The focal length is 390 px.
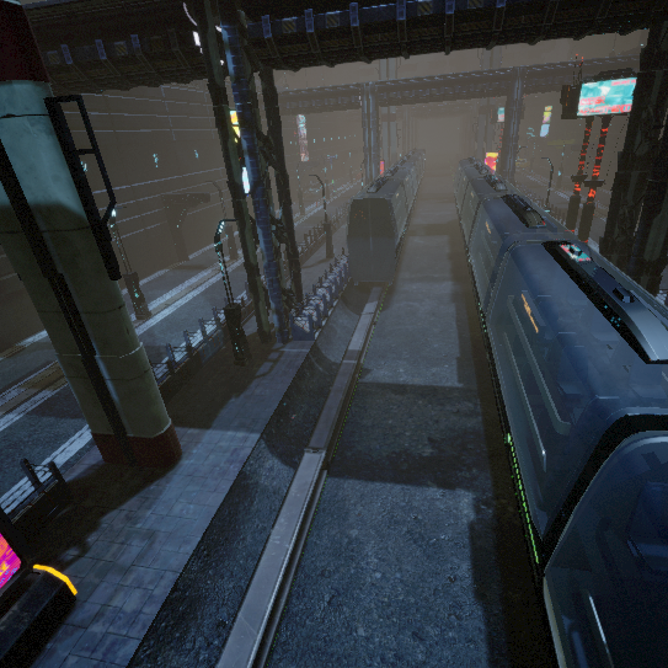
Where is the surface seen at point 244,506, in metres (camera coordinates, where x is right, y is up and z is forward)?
(-2.33, -4.54, 10.42)

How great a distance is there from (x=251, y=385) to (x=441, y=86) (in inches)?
1414

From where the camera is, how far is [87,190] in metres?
8.12

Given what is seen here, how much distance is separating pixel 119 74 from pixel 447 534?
1784 cm

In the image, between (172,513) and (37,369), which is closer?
(172,513)

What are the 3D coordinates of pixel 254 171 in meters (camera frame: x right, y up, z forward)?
(-2.79, 5.74, 14.18)

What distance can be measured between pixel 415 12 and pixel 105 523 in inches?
620

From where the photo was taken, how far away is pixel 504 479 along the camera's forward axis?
431 inches

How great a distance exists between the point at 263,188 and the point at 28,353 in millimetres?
13712

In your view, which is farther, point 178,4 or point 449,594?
point 178,4

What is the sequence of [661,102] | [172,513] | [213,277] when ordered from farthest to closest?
1. [213,277]
2. [661,102]
3. [172,513]

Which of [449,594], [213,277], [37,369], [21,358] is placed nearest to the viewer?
[449,594]

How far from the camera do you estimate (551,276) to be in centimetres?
1149

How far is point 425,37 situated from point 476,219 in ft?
34.4

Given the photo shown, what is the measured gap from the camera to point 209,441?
12.1 meters

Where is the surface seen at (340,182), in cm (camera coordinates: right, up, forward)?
(135, 2808, 7364)

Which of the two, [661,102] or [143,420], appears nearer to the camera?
[143,420]

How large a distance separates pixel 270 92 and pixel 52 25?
6987 millimetres

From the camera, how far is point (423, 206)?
51.2 metres

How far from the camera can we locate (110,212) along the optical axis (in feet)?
26.9

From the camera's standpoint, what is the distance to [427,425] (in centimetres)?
1332

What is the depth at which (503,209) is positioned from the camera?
18494 millimetres

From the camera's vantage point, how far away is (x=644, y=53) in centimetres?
1220
